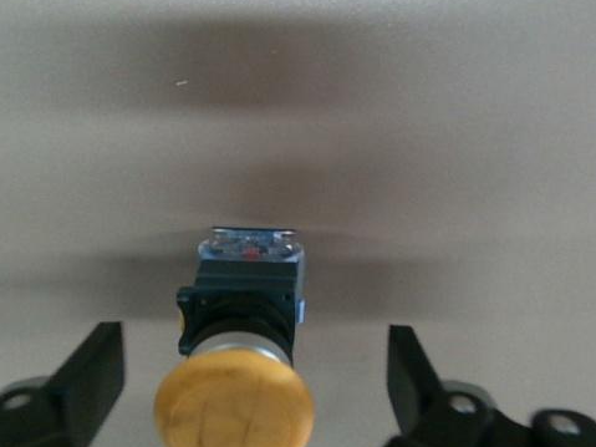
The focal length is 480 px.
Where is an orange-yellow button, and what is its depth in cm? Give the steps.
Position in the image: (234, 407)
Endpoints: (154, 404), (314, 404)
Apparent size = 314 - 154 = 160 px
True size: about 3.8 cm
Depth = focal length * true size / apparent size = 480 * 3.8 / 160 = 11.4 cm
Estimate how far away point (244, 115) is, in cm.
16.9
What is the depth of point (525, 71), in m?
0.167
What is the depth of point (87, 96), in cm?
16.6
